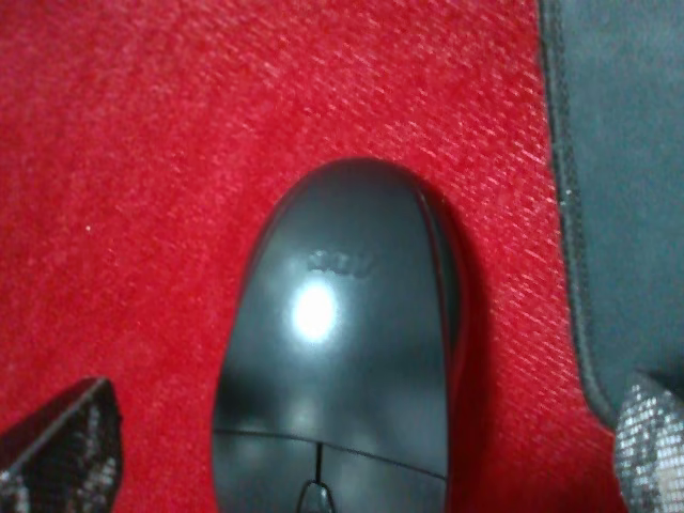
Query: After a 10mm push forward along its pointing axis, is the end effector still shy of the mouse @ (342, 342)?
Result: Yes.
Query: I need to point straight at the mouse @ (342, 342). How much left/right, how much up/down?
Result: Left 4mm, then up 6mm.
